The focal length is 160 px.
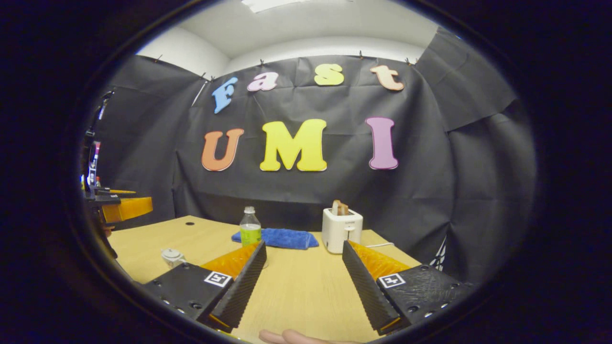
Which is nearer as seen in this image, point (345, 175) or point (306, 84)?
point (345, 175)

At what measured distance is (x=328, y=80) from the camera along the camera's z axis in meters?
0.841

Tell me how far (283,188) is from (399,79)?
1123 millimetres

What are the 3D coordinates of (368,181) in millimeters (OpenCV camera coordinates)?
(296, 33, 701)

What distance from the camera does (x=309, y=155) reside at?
30.55 inches

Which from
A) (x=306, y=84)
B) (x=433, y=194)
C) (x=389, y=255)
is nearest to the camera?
(x=389, y=255)

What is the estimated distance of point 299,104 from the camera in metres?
0.840

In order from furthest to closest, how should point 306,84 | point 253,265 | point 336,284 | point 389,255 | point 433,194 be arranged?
point 306,84 > point 433,194 > point 389,255 > point 336,284 > point 253,265

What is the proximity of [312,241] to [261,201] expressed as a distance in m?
0.361

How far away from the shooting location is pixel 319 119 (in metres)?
0.797

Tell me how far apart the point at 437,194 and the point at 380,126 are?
0.516m

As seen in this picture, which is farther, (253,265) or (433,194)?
(433,194)

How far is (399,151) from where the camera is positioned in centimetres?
66.7

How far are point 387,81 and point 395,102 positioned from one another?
224 millimetres

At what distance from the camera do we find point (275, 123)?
0.836 m

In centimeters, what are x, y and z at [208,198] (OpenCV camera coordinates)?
(-64.9, 16.6, 84.5)

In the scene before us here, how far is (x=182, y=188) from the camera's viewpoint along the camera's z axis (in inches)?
35.46

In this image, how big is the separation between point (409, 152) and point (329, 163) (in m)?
0.431

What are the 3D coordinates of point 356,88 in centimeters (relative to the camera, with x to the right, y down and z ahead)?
(31.3, -62.3, 78.4)

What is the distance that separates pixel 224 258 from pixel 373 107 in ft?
3.072

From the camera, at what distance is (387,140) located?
0.679 m

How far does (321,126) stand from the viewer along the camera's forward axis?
2.573 ft

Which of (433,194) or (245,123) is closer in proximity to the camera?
(433,194)
